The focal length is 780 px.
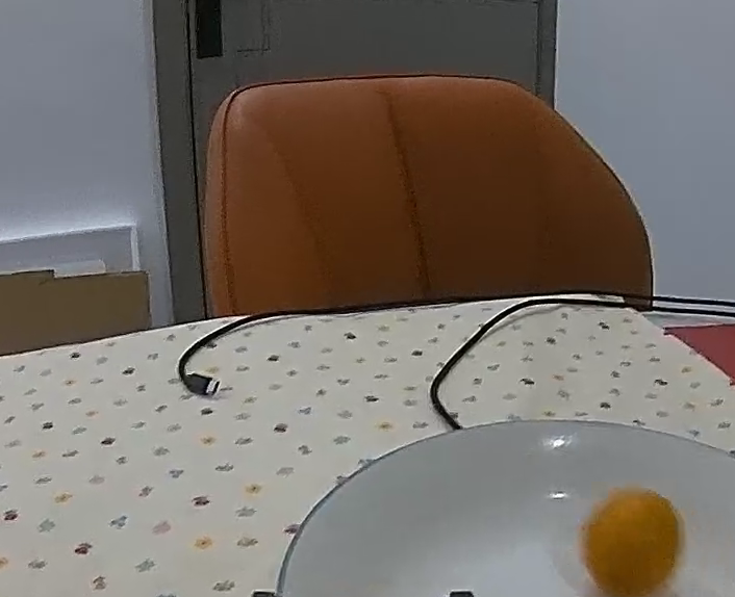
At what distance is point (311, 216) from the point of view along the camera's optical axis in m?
0.627

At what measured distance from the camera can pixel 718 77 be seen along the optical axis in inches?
45.65

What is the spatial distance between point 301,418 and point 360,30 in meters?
1.372

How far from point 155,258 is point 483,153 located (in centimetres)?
107.9

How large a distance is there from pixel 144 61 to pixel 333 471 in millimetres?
1394

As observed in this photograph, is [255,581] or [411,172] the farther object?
[411,172]

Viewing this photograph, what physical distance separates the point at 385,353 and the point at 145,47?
50.42 inches

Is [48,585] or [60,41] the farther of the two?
[60,41]

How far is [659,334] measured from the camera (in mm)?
510

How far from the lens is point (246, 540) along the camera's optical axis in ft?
0.975

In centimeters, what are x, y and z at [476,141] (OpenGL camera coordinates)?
(10.4, 15.4, -74.3)

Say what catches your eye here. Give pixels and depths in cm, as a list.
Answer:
- orange chair [417, 202]: 72.6 cm
- blurred round orange fruit [633, 542]: 24.1 cm
- white plate [584, 462]: 29.9 cm

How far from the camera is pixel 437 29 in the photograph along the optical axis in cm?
164.2

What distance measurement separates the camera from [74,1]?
57.28 inches

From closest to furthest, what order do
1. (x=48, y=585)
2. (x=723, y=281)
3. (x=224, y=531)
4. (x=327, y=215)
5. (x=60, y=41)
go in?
1. (x=48, y=585)
2. (x=224, y=531)
3. (x=327, y=215)
4. (x=723, y=281)
5. (x=60, y=41)

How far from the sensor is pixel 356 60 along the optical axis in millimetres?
1626

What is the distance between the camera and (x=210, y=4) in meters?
1.520

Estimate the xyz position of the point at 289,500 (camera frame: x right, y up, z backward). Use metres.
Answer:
(-0.034, -0.087, -0.326)
